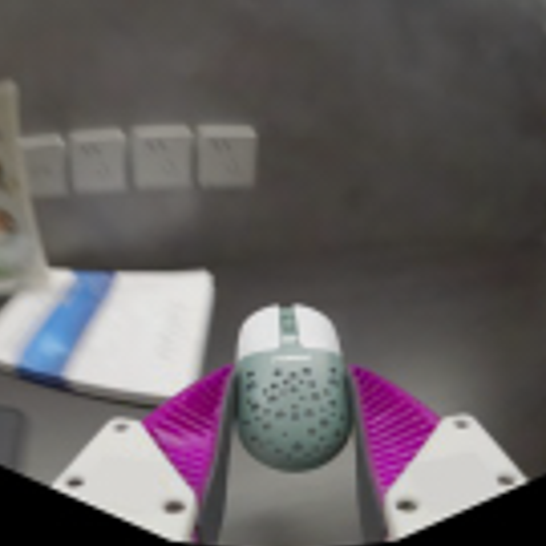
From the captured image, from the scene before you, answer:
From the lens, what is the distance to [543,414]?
0.316 meters

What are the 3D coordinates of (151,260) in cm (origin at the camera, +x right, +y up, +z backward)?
(-20.6, 1.7, -57.8)

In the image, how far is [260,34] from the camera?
1.470 ft

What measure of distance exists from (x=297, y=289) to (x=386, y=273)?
185 millimetres

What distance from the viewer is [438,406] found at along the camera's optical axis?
357 millimetres

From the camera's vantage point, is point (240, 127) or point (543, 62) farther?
point (543, 62)

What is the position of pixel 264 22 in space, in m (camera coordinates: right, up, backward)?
(-0.015, 0.377, -0.439)

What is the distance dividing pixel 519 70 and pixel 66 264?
1063mm

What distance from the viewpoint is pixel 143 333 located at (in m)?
0.405

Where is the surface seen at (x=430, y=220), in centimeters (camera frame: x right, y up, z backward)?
(34.0, 10.8, -70.5)

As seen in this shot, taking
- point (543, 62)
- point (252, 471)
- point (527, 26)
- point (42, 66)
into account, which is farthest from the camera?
point (543, 62)

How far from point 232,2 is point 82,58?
24.1cm

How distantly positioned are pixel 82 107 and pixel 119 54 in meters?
0.095

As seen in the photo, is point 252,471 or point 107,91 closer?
point 252,471

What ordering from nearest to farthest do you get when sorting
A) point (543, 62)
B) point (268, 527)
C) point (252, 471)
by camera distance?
point (268, 527) → point (252, 471) → point (543, 62)

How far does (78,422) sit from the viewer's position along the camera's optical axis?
0.302 metres

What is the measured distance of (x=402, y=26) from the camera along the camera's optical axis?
1.601 feet

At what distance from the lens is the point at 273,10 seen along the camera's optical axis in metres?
0.432

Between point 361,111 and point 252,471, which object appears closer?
point 252,471

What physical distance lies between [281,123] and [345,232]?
9.57 inches

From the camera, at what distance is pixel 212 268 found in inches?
23.81

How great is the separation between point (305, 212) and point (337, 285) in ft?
0.459

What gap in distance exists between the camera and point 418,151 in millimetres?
617
